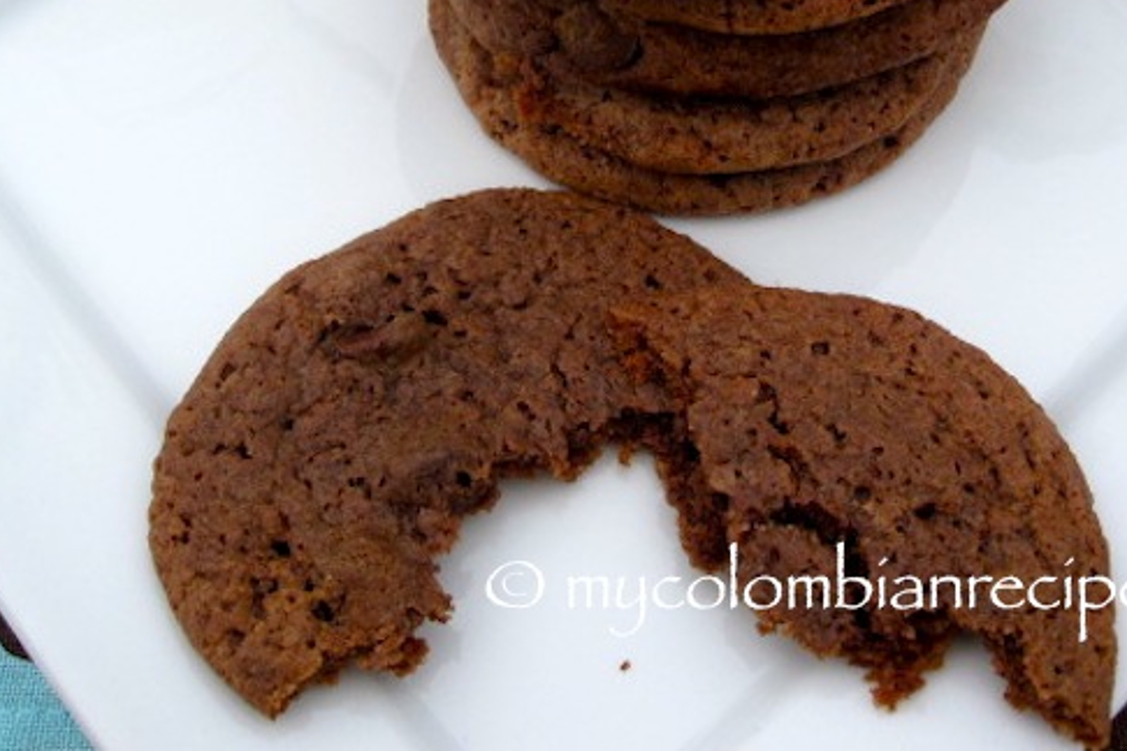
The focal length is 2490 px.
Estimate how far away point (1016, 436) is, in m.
0.32
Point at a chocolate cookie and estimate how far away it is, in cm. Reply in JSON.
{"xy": [713, 56], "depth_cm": 33.3}
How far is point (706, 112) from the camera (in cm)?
34.4
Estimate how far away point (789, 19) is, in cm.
32.2
